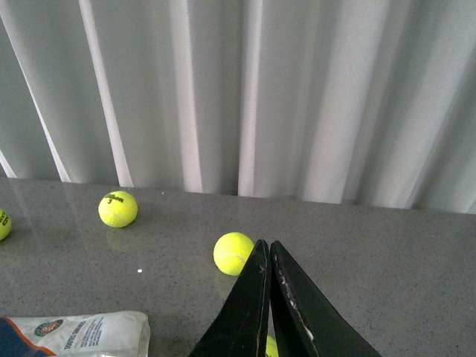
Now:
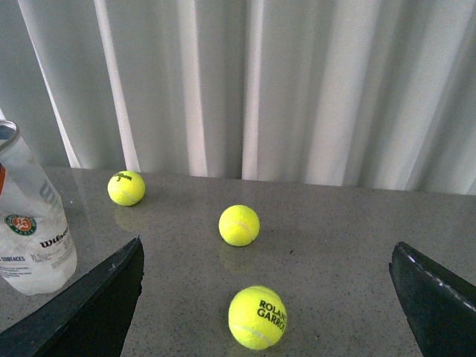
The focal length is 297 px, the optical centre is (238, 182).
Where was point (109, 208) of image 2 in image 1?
[100, 230]
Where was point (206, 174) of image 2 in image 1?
[201, 189]
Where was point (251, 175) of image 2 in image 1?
[248, 191]
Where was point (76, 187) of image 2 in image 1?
[65, 204]
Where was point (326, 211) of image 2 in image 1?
[324, 233]
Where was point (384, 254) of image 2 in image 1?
[383, 283]
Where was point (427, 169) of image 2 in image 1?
[427, 186]
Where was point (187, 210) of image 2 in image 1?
[181, 231]
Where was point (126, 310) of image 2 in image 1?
on the gripper
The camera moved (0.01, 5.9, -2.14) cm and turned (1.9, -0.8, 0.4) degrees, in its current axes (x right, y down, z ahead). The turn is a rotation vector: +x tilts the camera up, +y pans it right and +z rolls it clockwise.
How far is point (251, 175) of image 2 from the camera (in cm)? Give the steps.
In image 1: (248, 191)
Lens distortion: small
With the camera's turn undone = (248, 191) rotated by (-1.9, 0.8, -0.4) degrees = (252, 201)
Parallax in y = 201 − 175 = 26 px
Pixels from centre = 201 − 182 = 19 px
Depth = (focal length × move down − pixels from centre × move ahead) ÷ parallax = (297 × 5.9 − 19 × (-2.14)) ÷ 26 = (1752.3 − (-40.66)) ÷ 26 = 1792.96 ÷ 26 = 69.0 cm
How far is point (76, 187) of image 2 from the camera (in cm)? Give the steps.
In image 1: (65, 204)
Lens distortion: small
With the camera's turn undone = (65, 204) rotated by (-1.9, 0.8, -0.4) degrees = (70, 215)
Parallax in y = 215 − 187 = 28 px
Pixels from centre = 215 − 182 = 33 px
Depth = (focal length × move down − pixels from centre × move ahead) ÷ parallax = (297 × 5.9 − 33 × (-2.14)) ÷ 28 = (1752.3 − (-70.62)) ÷ 28 = 1822.92 ÷ 28 = 65.1 cm
